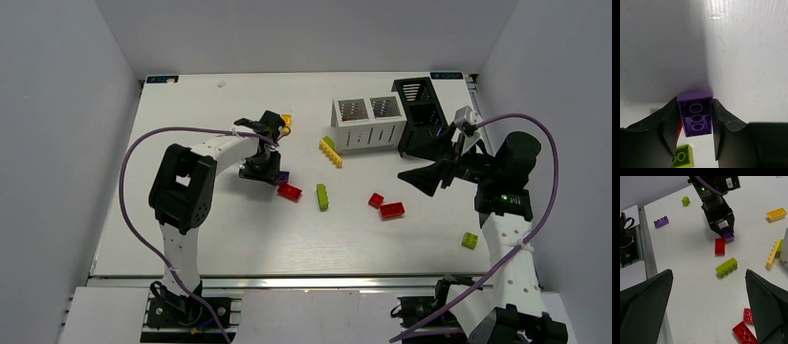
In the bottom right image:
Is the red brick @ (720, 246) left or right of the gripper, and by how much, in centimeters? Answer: 2 centimeters right, more or less.
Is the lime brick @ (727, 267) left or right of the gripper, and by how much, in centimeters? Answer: 4 centimeters right, more or less.
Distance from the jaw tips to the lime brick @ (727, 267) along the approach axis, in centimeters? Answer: 17 centimeters ahead.
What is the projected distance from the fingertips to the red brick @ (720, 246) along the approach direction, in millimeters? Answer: 262 millimeters from the fingertips.
